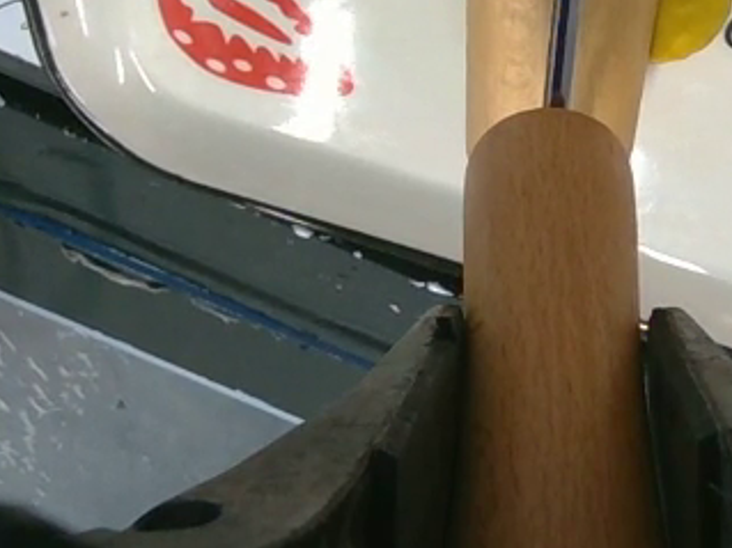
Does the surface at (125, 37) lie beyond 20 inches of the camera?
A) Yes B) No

B

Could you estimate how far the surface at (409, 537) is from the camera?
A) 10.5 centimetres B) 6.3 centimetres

A

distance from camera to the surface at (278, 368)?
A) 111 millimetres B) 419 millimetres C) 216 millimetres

B

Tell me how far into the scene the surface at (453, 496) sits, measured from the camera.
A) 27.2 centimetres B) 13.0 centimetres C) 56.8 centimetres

B

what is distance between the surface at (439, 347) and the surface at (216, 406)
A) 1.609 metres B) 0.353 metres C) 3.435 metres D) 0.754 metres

B

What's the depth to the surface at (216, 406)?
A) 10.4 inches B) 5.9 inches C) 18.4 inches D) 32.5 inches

C

